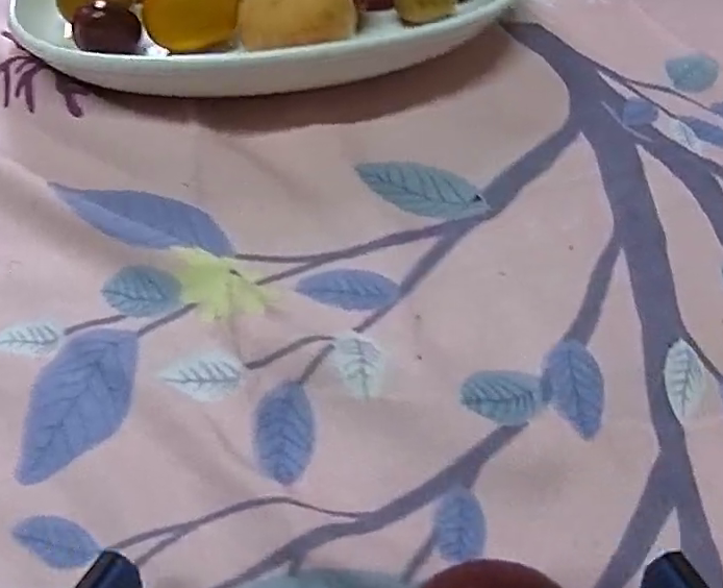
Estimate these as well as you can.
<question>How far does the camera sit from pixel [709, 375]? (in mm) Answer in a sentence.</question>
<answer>From where the picture was taken, pixel [709, 375] is about 167 mm away.</answer>
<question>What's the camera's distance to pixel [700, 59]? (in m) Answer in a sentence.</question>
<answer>The camera sees pixel [700, 59] at a depth of 0.29 m.</answer>
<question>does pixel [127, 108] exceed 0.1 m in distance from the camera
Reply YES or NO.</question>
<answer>YES</answer>
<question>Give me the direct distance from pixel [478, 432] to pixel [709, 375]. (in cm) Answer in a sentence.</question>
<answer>As the crow flies, pixel [478, 432] to pixel [709, 375] is 8 cm.</answer>
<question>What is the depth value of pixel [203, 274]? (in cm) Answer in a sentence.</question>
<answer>The camera sees pixel [203, 274] at a depth of 18 cm.</answer>
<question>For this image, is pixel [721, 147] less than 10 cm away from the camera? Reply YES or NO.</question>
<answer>NO</answer>
